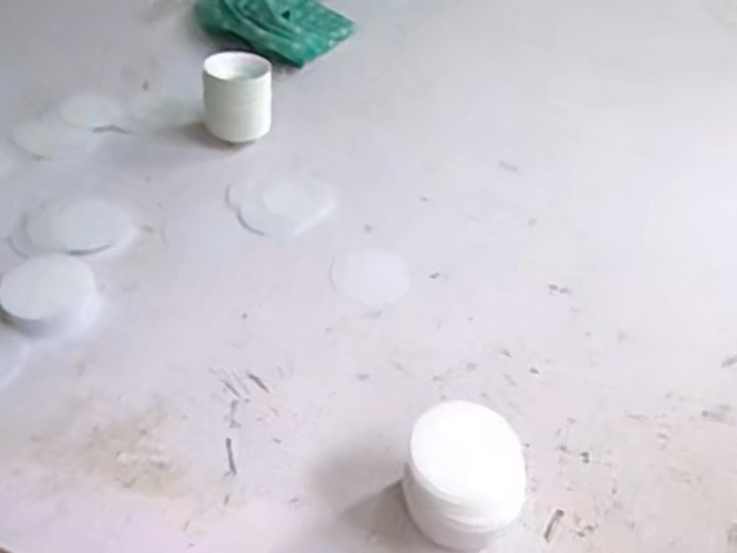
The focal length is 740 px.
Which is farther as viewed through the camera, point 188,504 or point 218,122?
point 218,122

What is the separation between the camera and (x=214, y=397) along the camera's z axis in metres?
0.483

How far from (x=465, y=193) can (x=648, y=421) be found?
0.871 feet

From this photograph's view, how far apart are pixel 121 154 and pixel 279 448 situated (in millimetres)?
329

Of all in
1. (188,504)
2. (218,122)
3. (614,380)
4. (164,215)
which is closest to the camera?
(188,504)

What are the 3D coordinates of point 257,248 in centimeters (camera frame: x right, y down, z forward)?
(-8.8, -2.2, 58.8)

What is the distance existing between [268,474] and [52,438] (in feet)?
0.435

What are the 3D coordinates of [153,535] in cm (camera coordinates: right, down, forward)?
(-12.0, 14.4, 41.3)

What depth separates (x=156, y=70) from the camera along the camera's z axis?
76.3 centimetres

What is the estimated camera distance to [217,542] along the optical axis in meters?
0.417

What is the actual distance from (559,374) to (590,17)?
1.977ft

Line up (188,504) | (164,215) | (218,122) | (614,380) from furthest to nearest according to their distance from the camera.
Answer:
(218,122) > (164,215) > (614,380) > (188,504)

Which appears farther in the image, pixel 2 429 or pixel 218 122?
pixel 218 122

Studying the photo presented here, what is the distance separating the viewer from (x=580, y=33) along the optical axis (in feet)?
3.024

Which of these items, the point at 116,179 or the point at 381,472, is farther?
the point at 116,179

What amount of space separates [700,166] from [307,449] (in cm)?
50.8

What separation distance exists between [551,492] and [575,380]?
0.310 ft

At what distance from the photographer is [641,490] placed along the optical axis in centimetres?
46.8

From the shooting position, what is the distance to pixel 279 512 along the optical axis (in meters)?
0.432

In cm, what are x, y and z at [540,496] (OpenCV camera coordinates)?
(10.6, 13.5, 45.6)

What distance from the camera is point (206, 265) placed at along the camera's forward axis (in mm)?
567

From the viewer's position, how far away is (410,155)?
28.03 inches

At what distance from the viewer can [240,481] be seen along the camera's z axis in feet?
1.460
